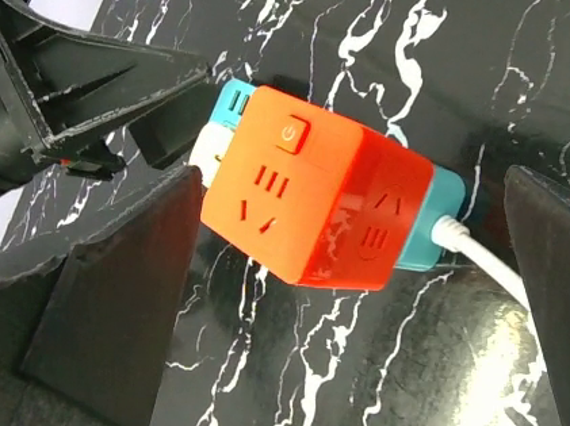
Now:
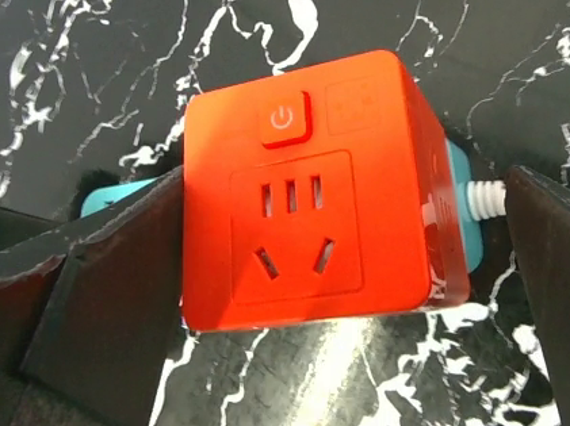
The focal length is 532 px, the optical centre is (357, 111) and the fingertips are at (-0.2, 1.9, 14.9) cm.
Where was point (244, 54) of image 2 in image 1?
[362, 111]
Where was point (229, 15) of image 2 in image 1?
[347, 78]
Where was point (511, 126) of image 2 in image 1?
out of view
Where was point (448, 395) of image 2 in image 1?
[557, 412]
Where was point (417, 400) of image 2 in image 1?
[533, 417]
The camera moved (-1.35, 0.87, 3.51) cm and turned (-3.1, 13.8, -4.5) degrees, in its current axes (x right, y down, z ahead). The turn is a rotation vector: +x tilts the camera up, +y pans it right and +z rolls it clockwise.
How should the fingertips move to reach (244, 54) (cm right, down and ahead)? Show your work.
Same point in image 1: (362, 111)
Lens distortion: small
Without the rotation = (362, 111) rotated by (3.1, -13.8, 4.5) degrees = (233, 77)
Disparity in y = 77 - 54 = 23 px
Pixels from centre = 77 - 111 = -34 px
Depth = (focal length × move down - pixels from centre × move ahead) / disparity = (532 × 0.87 - (-34) × 3.51) / 23 = (462.84 - (-119.34)) / 23 = 582.18 / 23 = 25.3 cm
Right of the camera = (x - centre x) × depth / focal length = (244 - 357) × 25.3 / 532 = -5.4 cm
Down from the camera = (y - centre y) × depth / focal length = (54 - 111) × 25.3 / 532 = -2.7 cm
From the fingertips = (right, down, depth) - fingertips = (-5.4, -2.7, 25.3) - (-0.2, 1.9, 14.9) = (-5.2, -4.6, 10.4) cm
Between the fingers? no
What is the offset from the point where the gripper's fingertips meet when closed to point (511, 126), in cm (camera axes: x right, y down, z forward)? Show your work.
Same point in image 1: out of view, so can't triangulate
Depth ≈ 19.8 cm
Right of the camera = (x - centre x) × depth / focal length = (511 - 357) × 19.8 / 532 = 5.7 cm
Down from the camera = (y - centre y) × depth / focal length = (126 - 111) × 19.8 / 532 = 0.6 cm
From the fingertips = (right, down, depth) - fingertips = (5.7, 0.6, 19.8) - (-0.2, 1.9, 14.9) = (5.9, -1.3, 4.9) cm
Between the fingers? no
